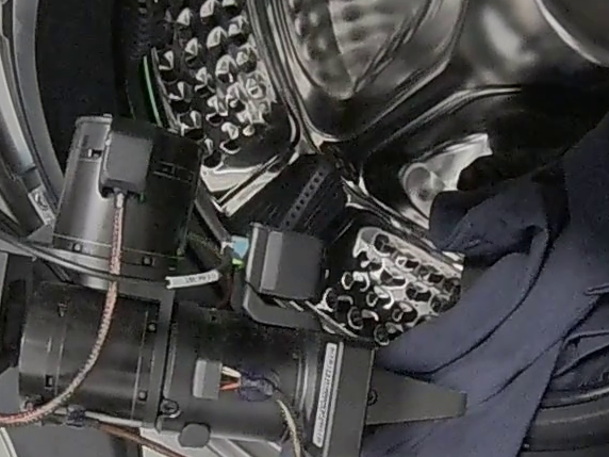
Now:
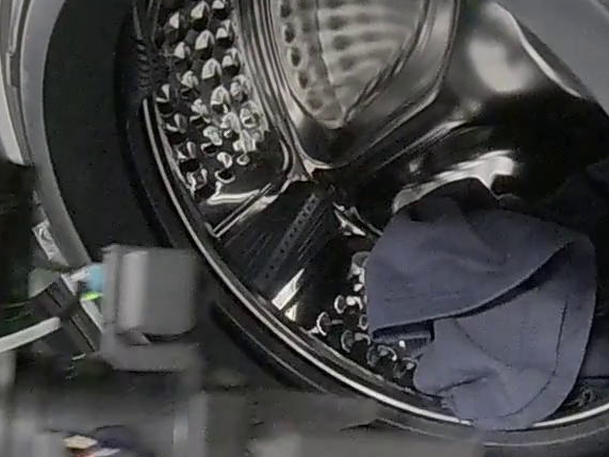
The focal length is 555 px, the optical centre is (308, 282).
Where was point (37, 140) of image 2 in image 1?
[31, 96]
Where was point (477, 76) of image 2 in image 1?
[489, 43]
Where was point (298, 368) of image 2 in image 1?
hidden
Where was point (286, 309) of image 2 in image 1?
hidden
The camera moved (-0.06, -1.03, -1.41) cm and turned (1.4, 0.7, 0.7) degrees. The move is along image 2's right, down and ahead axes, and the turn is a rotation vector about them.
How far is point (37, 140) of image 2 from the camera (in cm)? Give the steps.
Same point in image 1: (31, 96)
Lens distortion: too large to triangulate
Estimated depth ≈ 23.9 cm
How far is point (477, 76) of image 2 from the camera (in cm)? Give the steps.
Same point in image 1: (489, 43)
Lens distortion: too large to triangulate
Estimated depth ≈ 39.6 cm
